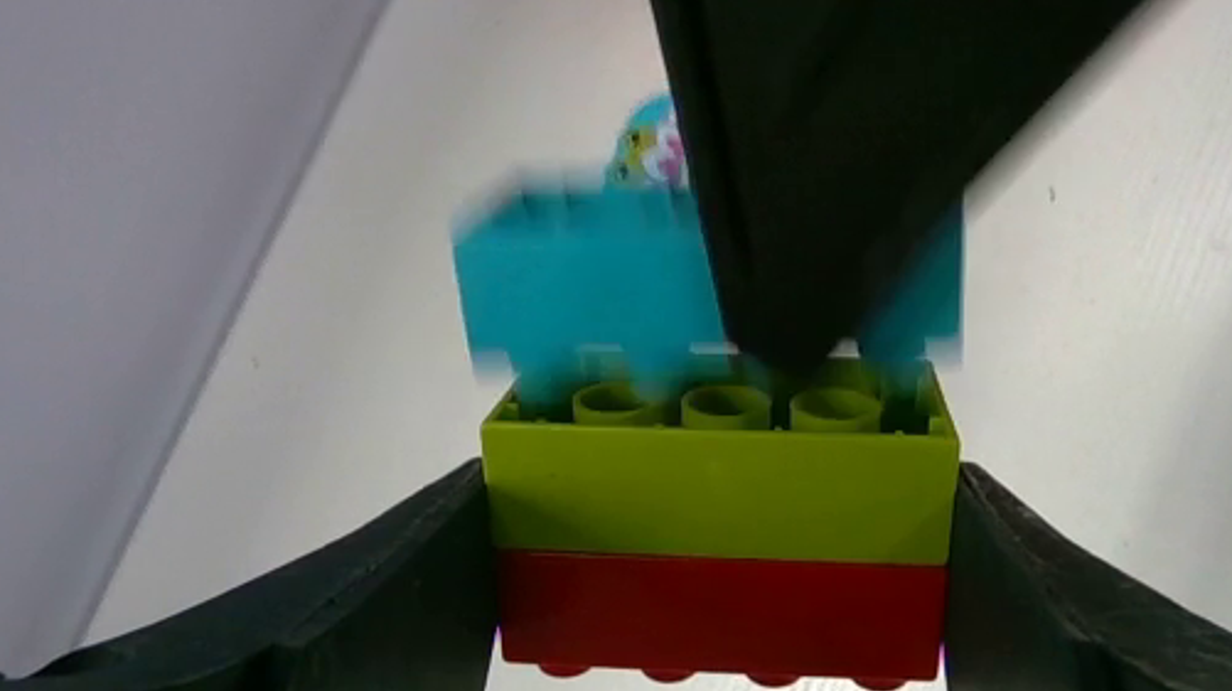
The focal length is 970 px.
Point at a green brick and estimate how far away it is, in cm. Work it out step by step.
Pixel: (842, 495)
Edge pixels: (482, 447), (956, 465)
Apparent size = sqrt((956 - 482)^2 + (465 - 447)^2) = 474 px
Physical size: about 6.2 cm
Distance = focal length * physical size / apparent size = 970 * 6.2 / 474 = 12.7 cm
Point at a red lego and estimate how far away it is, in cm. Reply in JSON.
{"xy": [667, 618], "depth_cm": 13.5}
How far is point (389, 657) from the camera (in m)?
0.10
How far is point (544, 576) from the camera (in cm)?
13.4
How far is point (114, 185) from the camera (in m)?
0.52
